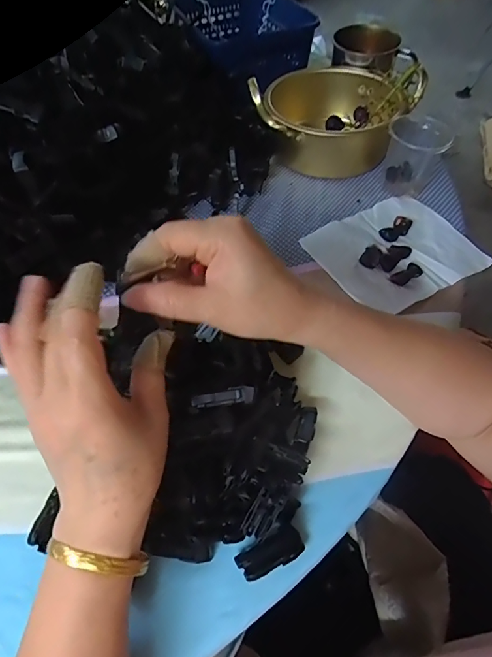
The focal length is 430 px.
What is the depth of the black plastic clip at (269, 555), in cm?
30.0
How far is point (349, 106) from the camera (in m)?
0.503
